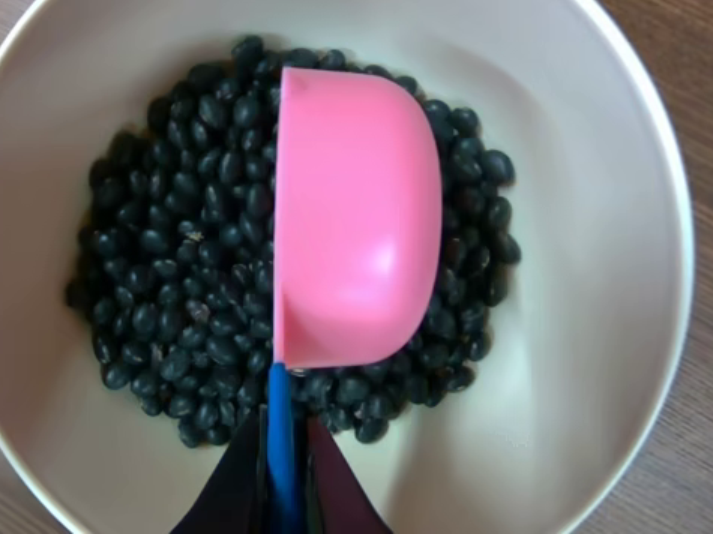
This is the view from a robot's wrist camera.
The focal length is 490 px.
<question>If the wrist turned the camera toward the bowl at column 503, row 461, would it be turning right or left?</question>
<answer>Right</answer>
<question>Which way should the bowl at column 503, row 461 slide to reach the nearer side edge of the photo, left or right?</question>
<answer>Right</answer>
